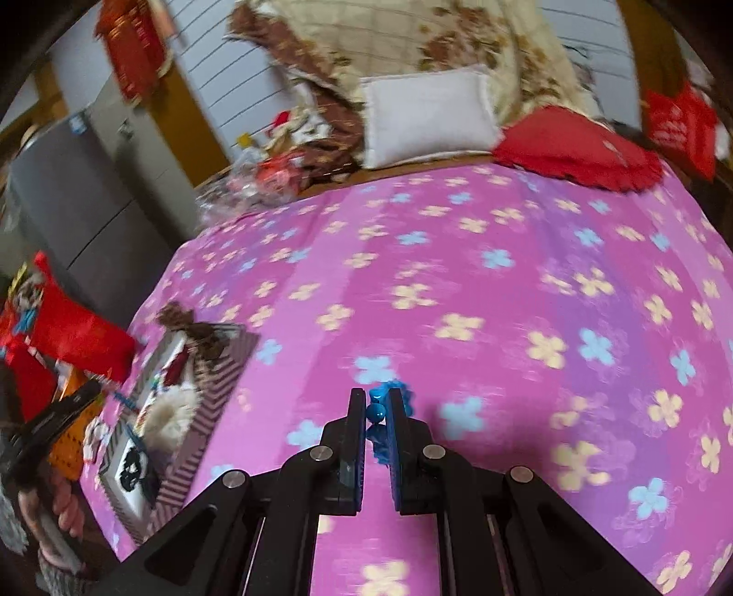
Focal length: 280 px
Estimate depth: the point at (139, 354). Report lengths in m.
0.481
please estimate depth for the point at (244, 459)
Report lengths in m.
0.249
Give me the difference in range between the point at (295, 295) and the point at (177, 439), the first being farther. Report lengths in m.
0.134
If you measured from the camera, how much farther would the point at (297, 173) be than the point at (128, 372) in m?
0.347
Find the depth of the point at (435, 209). Report lengths in m.
0.425
